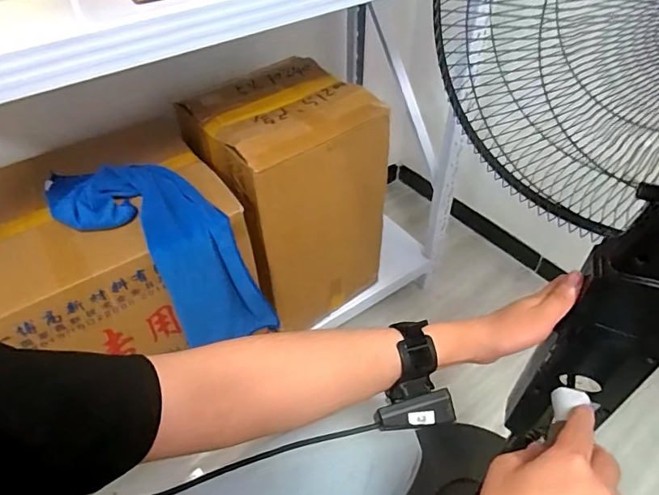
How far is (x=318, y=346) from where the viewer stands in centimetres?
39.0

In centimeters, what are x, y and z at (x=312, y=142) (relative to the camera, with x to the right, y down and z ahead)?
(-3.0, -18.7, 82.4)

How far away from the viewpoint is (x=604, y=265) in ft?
1.298

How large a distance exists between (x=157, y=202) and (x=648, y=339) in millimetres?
723

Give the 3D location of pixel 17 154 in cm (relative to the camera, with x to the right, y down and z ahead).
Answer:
(-62.5, -18.6, 92.8)

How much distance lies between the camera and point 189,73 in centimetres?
93.2

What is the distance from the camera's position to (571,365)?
1.545 feet

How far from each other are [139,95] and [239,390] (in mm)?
771

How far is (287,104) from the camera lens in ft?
2.974

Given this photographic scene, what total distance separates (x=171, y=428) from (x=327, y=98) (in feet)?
2.420

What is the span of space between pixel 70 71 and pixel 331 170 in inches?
19.48

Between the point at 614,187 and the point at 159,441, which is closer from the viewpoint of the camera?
the point at 159,441

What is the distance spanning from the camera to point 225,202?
820mm

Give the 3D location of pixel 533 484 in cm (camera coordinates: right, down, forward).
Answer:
(12.4, 14.4, 28.2)

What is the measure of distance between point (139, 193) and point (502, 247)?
115.5 centimetres

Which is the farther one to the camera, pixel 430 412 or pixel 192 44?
pixel 192 44

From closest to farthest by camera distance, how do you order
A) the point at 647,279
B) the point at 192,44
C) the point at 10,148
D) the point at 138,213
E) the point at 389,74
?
1. the point at 647,279
2. the point at 192,44
3. the point at 138,213
4. the point at 10,148
5. the point at 389,74

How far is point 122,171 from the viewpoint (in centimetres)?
80.9

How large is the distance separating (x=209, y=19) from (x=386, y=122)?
16.37 inches

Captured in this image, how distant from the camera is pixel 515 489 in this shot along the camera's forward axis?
0.287m

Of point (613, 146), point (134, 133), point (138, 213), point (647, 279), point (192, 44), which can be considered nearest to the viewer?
point (647, 279)

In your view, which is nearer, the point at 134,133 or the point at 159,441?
the point at 159,441

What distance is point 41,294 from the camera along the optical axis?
676 mm
